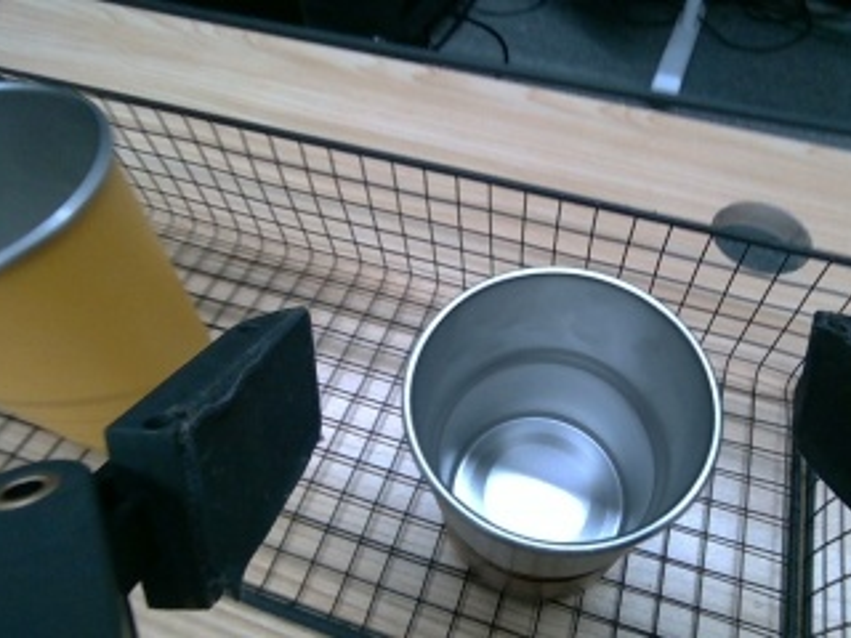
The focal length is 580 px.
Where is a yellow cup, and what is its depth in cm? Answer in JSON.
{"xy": [75, 325], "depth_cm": 15.6}
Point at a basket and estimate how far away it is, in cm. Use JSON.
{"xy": [269, 248], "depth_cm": 28.2}
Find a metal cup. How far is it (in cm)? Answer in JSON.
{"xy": [559, 410], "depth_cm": 21.2}
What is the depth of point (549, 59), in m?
1.515
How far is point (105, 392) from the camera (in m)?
0.179
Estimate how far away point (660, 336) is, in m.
0.163
